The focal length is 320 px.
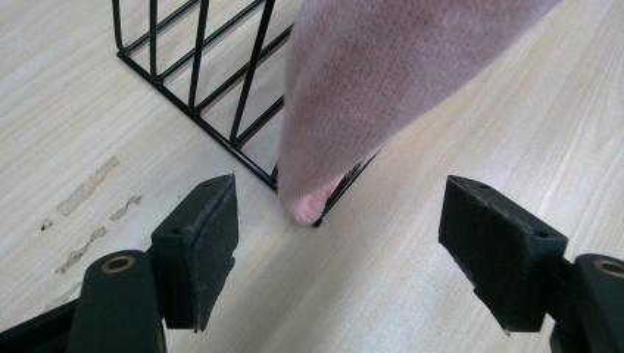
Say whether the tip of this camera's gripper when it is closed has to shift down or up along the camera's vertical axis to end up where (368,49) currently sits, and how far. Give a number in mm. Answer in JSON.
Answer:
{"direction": "up", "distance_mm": 35}

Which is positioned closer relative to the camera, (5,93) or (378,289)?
(378,289)

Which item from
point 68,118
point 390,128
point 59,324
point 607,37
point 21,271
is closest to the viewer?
point 59,324

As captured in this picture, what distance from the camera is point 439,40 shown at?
6.2 centimetres

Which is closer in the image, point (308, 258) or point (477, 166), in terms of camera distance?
point (308, 258)

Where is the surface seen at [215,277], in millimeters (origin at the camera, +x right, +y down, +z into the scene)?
(-25, 26, 82)

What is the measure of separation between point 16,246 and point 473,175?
0.252 metres

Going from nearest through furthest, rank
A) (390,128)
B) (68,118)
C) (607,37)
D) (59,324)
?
(59,324), (390,128), (68,118), (607,37)

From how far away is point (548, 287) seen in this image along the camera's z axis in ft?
0.230

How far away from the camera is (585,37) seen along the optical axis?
0.756 feet

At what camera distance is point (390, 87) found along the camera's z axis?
73 millimetres

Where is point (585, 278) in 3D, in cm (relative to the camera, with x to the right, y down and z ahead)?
(5.1, 1.9, 5.9)

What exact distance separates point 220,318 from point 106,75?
161mm

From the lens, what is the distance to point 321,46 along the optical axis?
77 millimetres

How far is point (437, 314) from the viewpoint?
165mm

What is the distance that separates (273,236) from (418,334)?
0.090 metres

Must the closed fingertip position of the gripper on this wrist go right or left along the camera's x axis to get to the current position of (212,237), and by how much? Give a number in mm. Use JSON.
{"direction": "left", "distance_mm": 34}

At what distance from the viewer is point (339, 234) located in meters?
0.175

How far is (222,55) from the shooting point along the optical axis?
207 millimetres

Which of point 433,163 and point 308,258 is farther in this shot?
point 433,163

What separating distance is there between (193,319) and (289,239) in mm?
102

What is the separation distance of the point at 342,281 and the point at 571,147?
170mm

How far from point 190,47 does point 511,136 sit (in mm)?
214

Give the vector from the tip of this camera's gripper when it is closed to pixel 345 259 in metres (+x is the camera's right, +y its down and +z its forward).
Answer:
(0.008, 0.037, 0.057)

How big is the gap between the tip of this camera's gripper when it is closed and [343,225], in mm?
67

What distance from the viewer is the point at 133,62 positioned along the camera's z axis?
0.197 meters

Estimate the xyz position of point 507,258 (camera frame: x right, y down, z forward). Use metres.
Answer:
(0.046, 0.019, 0.074)
